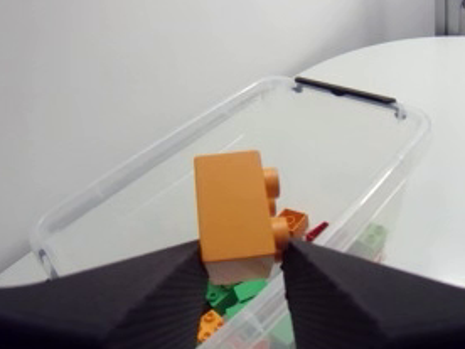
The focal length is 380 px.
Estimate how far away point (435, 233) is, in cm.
39.2
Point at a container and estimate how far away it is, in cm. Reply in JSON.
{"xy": [341, 142], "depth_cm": 35.6}
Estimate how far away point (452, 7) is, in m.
0.851
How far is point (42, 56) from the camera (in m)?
0.456
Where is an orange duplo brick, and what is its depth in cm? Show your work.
Location: (245, 235)
Edge pixels: (236, 152), (248, 278)
Apparent size = √((248 − 236)² + (278 − 152)²) = 127 px
Actual size ≈ 3.4 cm
Depth = focal length × actual size ÷ apparent size = 380 × 3.4 ÷ 127 = 10.2 cm
